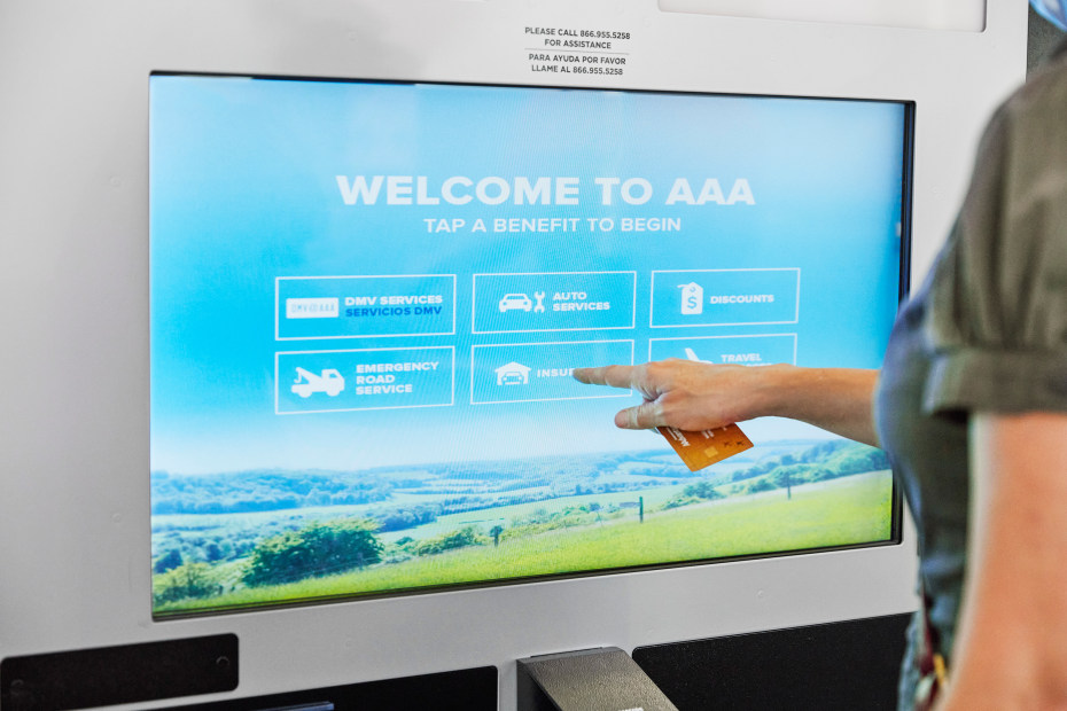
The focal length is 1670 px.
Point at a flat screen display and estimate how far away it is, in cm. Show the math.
Position in the image: (482, 315)
Edge pixels: (155, 373), (901, 275)
Apparent span = sqrt((901 - 155)^2 + (373 - 275)^2) = 752 px
Physical span: about 63.0 cm
Depth = focal length * physical span / apparent span = 1670 * 63.0 / 752 = 139.9 cm
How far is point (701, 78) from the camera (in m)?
1.426
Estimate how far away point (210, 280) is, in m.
1.329
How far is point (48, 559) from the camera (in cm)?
130.3
